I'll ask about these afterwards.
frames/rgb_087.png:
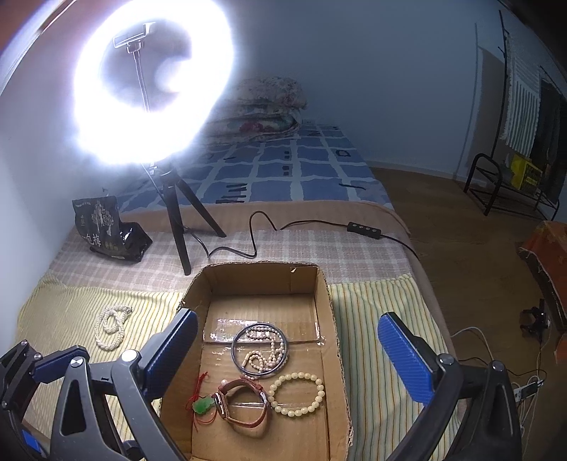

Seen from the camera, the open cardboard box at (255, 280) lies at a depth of 11.8 in.
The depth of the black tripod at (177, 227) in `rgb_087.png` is 13.4 in.
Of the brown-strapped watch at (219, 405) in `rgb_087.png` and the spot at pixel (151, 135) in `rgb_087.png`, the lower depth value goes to the brown-strapped watch at (219, 405) in `rgb_087.png`.
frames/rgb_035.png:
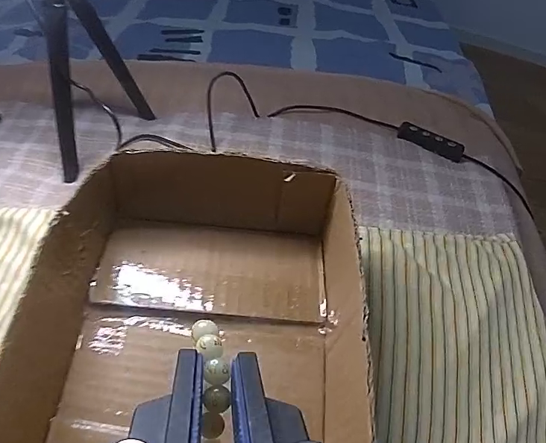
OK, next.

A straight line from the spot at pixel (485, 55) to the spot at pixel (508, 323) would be 59.7 in long.
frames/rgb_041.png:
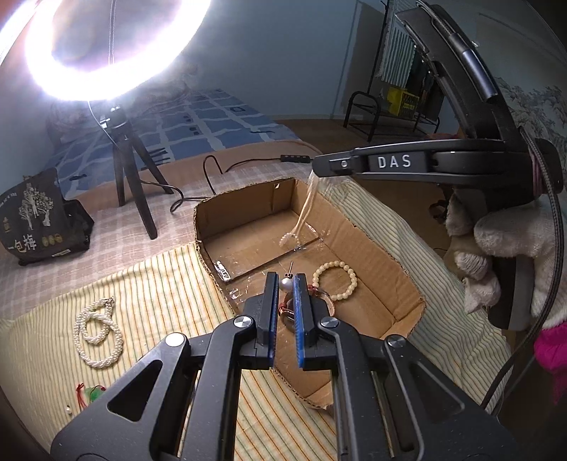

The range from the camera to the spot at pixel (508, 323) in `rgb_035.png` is 11.7 in.
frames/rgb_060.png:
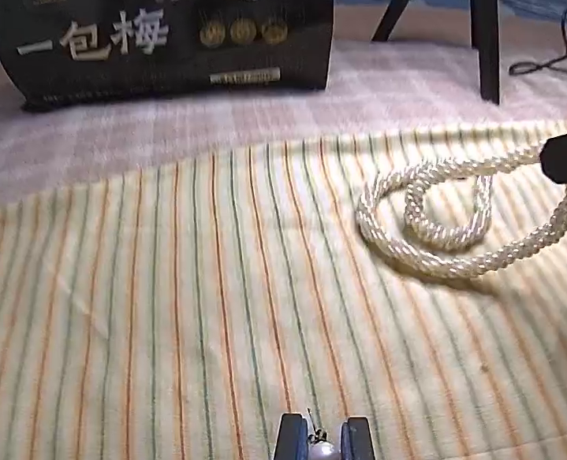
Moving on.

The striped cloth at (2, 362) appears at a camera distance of 6.5 in.
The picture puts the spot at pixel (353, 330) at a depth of 7.0 in.
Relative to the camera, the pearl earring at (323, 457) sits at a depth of 4.4 in.
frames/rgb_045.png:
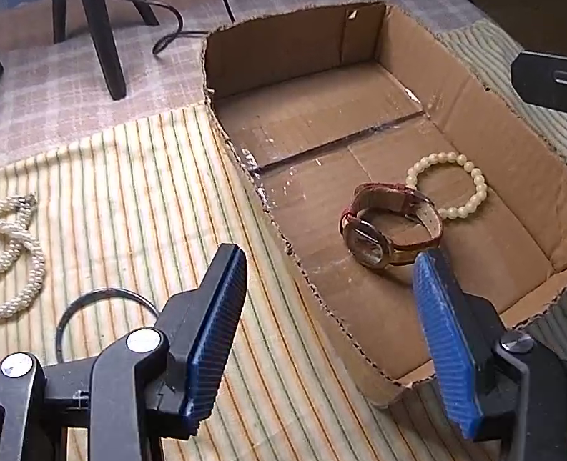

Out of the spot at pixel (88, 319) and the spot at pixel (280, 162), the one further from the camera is the spot at pixel (280, 162).
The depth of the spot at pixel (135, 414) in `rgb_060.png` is 6.0 in.
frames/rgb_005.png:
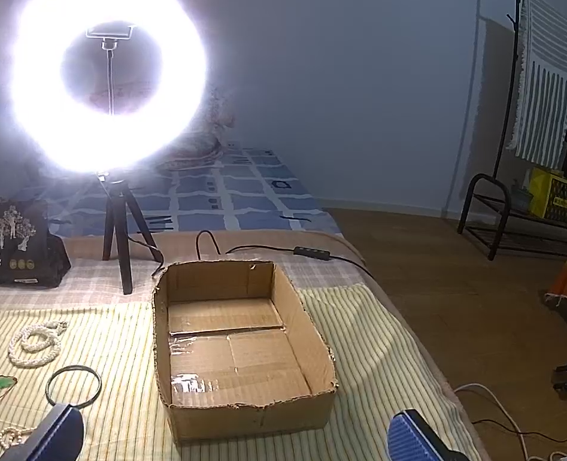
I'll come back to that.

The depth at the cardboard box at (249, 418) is 11.7 in.
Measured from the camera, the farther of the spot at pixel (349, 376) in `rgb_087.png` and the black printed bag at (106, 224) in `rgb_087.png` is the black printed bag at (106, 224) in `rgb_087.png`.
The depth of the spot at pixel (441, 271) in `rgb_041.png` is 11.9 in.
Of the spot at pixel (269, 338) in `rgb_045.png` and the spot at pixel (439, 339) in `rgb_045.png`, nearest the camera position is the spot at pixel (439, 339) in `rgb_045.png`.
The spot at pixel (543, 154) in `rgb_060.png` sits 6.7 in from the camera.
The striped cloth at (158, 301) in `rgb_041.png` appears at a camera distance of 8.8 in.
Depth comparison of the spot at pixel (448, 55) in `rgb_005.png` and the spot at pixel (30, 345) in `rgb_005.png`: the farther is the spot at pixel (448, 55) in `rgb_005.png`.
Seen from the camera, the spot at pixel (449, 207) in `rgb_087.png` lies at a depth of 44.6 in.
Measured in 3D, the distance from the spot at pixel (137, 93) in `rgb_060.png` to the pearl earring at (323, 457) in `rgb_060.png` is 11.3 in.
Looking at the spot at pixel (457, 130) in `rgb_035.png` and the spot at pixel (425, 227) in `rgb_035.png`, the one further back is the spot at pixel (457, 130) in `rgb_035.png`.
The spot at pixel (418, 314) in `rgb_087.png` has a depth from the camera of 10.7 in.
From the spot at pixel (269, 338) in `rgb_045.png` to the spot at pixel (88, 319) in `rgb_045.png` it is 4.3 in.
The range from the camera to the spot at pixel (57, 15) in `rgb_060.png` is 11.3 in.
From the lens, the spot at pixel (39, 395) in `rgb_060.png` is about 6.1 in away.
